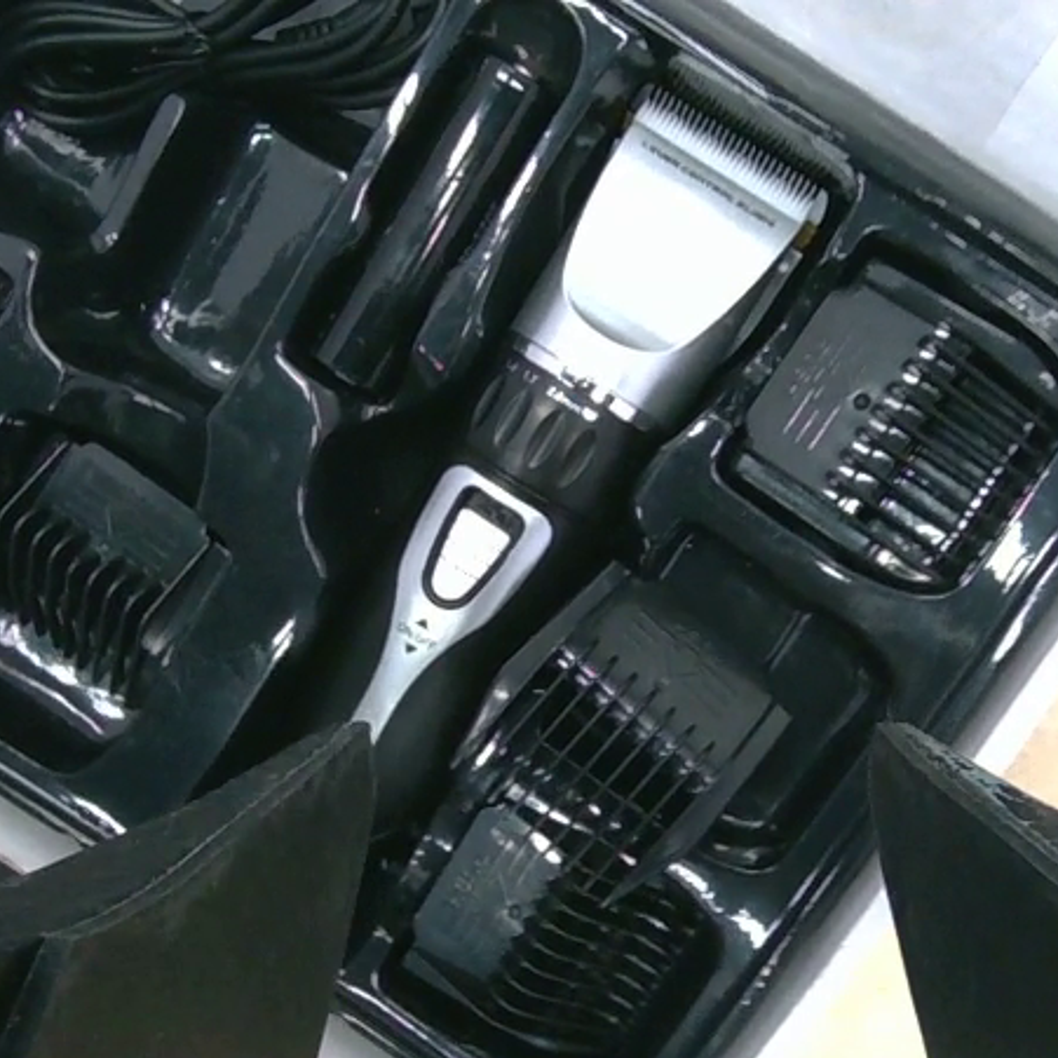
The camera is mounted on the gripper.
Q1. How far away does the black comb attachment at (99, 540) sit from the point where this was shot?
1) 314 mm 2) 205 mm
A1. 2

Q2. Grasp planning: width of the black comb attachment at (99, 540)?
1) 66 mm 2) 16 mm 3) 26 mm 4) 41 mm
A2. 4

